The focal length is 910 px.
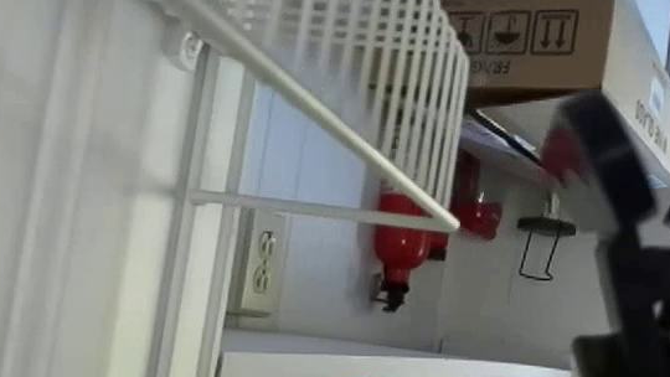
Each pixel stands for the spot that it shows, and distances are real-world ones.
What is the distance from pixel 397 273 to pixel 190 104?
3.020 ft

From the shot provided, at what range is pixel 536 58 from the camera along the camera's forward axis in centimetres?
89.9

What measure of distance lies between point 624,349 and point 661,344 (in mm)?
10

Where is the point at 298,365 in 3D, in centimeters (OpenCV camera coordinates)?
(-2.3, 11.1, 57.5)

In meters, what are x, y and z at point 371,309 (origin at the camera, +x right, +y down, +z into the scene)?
(0.051, 0.170, 1.277)

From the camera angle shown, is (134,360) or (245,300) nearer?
(134,360)

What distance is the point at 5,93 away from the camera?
0.292 m

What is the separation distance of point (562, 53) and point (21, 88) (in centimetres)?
67.6

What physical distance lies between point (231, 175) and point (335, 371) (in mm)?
268

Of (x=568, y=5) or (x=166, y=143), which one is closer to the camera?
(x=166, y=143)

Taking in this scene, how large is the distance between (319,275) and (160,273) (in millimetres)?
759

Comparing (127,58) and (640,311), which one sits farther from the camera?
(127,58)

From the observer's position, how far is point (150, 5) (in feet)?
1.146

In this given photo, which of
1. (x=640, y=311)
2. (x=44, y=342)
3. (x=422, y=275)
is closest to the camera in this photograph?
(x=640, y=311)

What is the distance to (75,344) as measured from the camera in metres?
0.327

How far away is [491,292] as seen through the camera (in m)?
1.447

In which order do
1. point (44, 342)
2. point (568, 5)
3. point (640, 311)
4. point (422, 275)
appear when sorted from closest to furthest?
point (640, 311) < point (44, 342) < point (568, 5) < point (422, 275)

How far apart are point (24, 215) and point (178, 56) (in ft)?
0.293

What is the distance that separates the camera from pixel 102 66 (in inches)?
12.98

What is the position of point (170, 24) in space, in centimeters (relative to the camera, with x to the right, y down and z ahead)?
(-5.9, -6.0, 35.9)

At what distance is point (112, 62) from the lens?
13.17 inches

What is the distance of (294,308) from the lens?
107.5 cm

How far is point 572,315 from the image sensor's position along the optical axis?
139.2 centimetres
